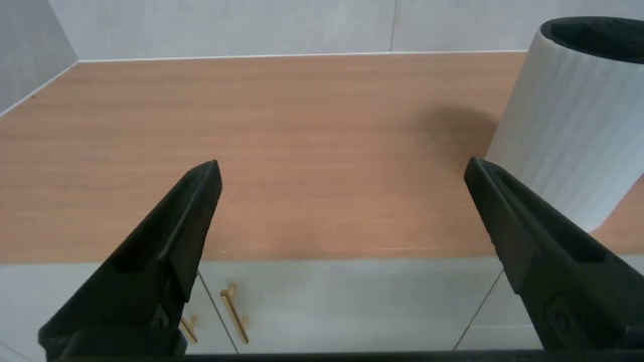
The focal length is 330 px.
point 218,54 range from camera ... 81.1 centimeters.
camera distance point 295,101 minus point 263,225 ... 24.1 centimeters.
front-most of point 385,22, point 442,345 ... Point 442,345.
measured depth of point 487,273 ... 43.1 centimeters.
